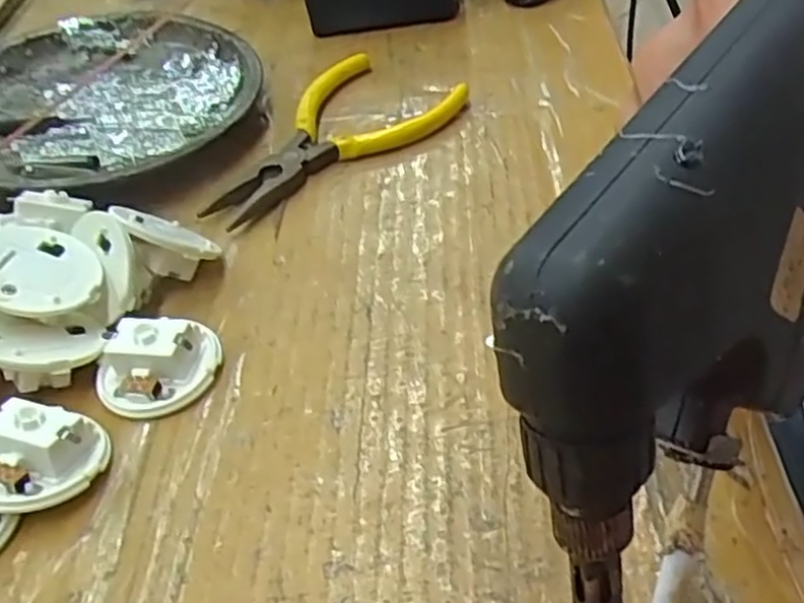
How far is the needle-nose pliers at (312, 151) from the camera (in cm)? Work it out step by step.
Edges: (197, 215), (467, 84)
Real span across the line of sight ≈ 12.6 cm
Span in pixels = √((467 − 197)² + (215 − 84)²) = 300 px
Focal length ≈ 760 px
Distance = focal length × real span / span in pixels = 760 × 12.6 / 300 = 31.9 cm
